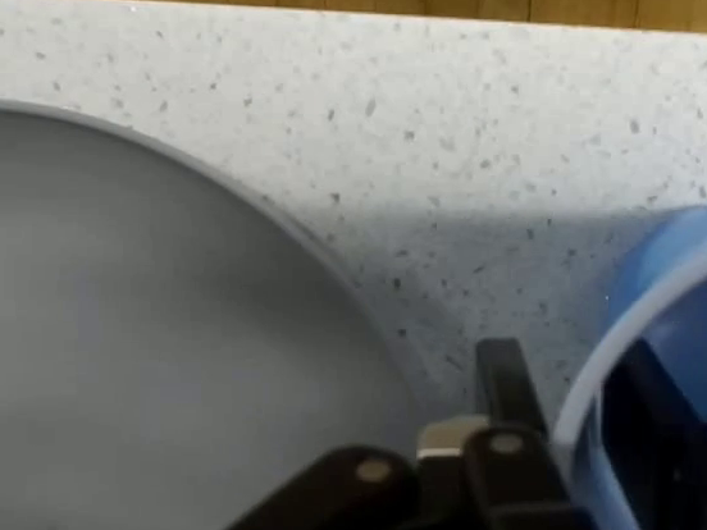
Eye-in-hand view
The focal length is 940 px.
<question>Please tell me the depth of the point at (81, 467) as seen from the camera.</question>
<answer>About 27.8 cm</answer>
<question>camera to the point at (670, 421) distance pls</question>
<answer>About 13.4 cm</answer>
<question>The point at (651, 184) is how far from the camera?</question>
<answer>About 23.8 cm</answer>
<question>Report the point-to-point distance between the point at (81, 467) and the point at (687, 415).</question>
<answer>About 19.7 cm</answer>
<question>Would you say the point at (687, 415) or the point at (5, 409) is farther from the camera?</question>
<answer>The point at (5, 409)</answer>
<question>In this picture, how far from the camera is the point at (64, 289)?</question>
<answer>About 26.6 cm</answer>
